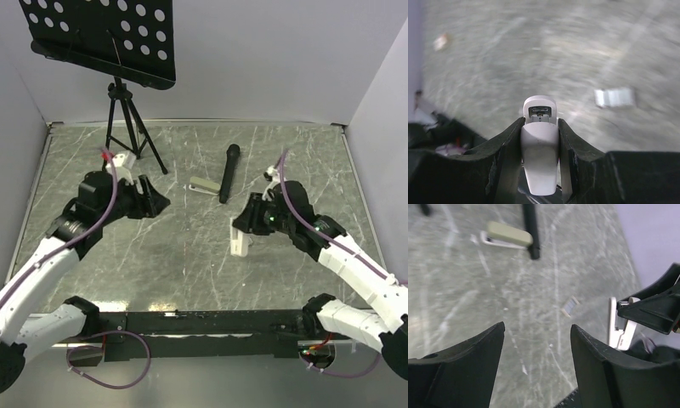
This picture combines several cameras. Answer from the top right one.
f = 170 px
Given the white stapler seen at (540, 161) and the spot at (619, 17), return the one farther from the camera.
The spot at (619, 17)
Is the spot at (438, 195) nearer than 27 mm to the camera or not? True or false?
False
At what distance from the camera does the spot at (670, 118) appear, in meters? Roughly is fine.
0.23 m
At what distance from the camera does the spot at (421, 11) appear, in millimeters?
592 mm
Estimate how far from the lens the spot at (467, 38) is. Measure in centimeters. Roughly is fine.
45 cm
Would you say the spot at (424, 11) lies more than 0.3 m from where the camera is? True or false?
True
